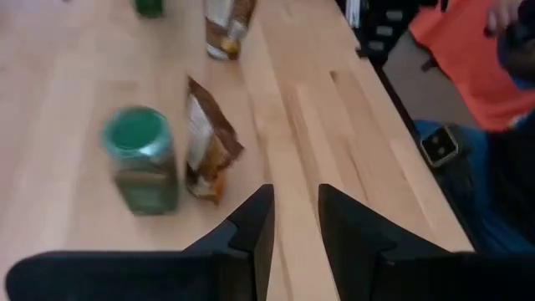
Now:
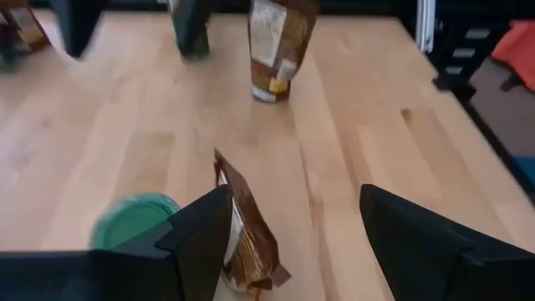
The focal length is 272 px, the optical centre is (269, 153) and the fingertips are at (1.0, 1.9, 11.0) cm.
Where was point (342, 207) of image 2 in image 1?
[282, 142]
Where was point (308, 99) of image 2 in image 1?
[255, 58]
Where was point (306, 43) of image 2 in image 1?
[253, 8]
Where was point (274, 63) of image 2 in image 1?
[227, 24]
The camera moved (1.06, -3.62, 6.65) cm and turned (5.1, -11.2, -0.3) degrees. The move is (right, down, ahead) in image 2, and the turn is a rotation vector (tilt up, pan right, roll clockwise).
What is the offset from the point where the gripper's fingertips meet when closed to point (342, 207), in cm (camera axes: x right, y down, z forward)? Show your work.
Same point in image 1: (282, 142)
Lens distortion: small
With the camera's turn undone = (282, 142) rotated by (-5.1, 11.2, 0.3) degrees = (337, 167)
Parallax in y = 167 - 207 = -40 px
Pixels from centre = 167 - 153 = 14 px
Depth = (focal length * move down - pixels from centre * move ahead) / parallax = (272 * (-3.62) - 14 * 6.65) / (-40) = (-984.64 - 93.1) / (-40) = -1077.74 / (-40) = 26.9 cm
Right of the camera = (x - centre x) * depth / focal length = (342 - 269) * 26.9 / 272 = 7.2 cm
Down from the camera = (y - centre y) * depth / focal length = (207 - 153) * 26.9 / 272 = 5.3 cm
Offset = (right, down, depth) - fingertips = (7.2, 5.3, 26.9) - (1.0, 1.9, 11.0) = (6.2, 3.4, 15.9) cm
Would closing now pinch that exact spot? no
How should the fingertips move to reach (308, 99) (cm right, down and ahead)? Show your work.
Same point in image 1: (255, 58)
Lens distortion: small
With the camera's turn undone = (255, 58) rotated by (-5.1, 11.2, 0.3) degrees = (309, 84)
Parallax in y = 84 - 99 = -15 px
Pixels from centre = 84 - 153 = -69 px
Depth = (focal length * move down - pixels from centre * move ahead) / parallax = (272 * (-3.62) - (-69) * 6.65) / (-15) = (-984.64 - (-458.85)) / (-15) = -525.79 / (-15) = 35.1 cm
Right of the camera = (x - centre x) * depth / focal length = (308 - 269) * 35.1 / 272 = 5.0 cm
Down from the camera = (y - centre y) * depth / focal length = (99 - 153) * 35.1 / 272 = -7.0 cm
Offset = (right, down, depth) - fingertips = (5.0, -7.0, 35.1) - (1.0, 1.9, 11.0) = (4.0, -8.9, 24.1) cm
Would closing now pinch that exact spot? no
